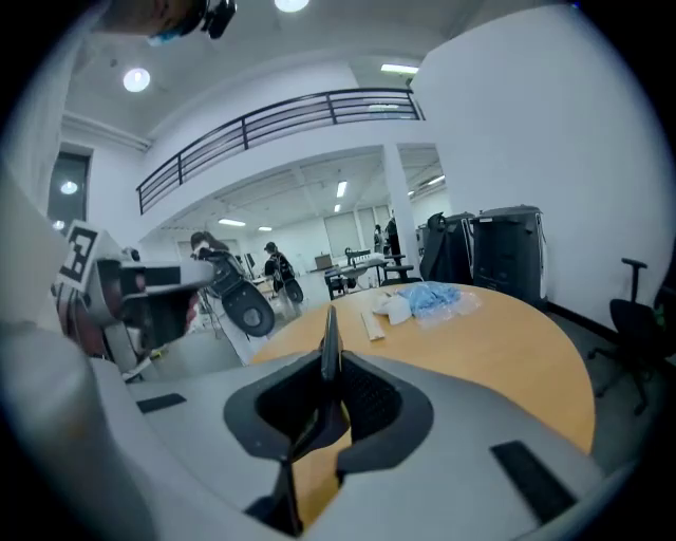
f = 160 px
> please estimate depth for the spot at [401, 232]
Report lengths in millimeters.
About 2236 mm.
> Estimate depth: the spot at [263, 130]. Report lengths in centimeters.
I'd estimate 188.9 cm.
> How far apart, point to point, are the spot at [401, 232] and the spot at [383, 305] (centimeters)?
It comes to 198.4 cm.
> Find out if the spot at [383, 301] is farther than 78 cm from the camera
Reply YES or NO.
NO
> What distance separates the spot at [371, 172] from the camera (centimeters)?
Roughly 331.2 cm from the viewpoint.
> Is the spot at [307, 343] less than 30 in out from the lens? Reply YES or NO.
YES
